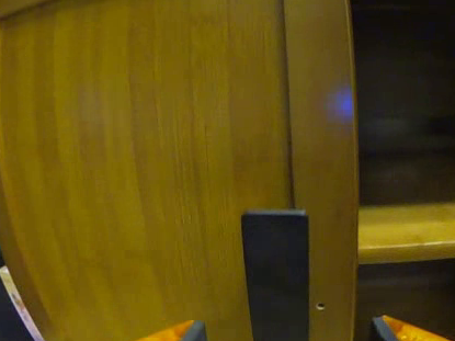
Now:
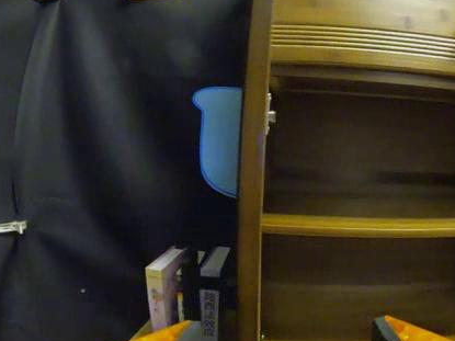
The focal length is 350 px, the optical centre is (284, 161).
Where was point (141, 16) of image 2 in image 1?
out of view
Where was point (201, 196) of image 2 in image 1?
hidden
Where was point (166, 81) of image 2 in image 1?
hidden
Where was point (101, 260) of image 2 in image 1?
hidden
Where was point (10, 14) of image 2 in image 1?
out of view
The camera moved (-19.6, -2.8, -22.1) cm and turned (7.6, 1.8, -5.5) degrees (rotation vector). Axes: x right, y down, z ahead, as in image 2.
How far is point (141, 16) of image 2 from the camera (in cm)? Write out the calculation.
In image 1: out of view, so can't triangulate
Depth ≈ 82.9 cm
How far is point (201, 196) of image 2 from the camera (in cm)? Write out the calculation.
In image 1: hidden, so can't triangulate
Depth ≈ 86.3 cm
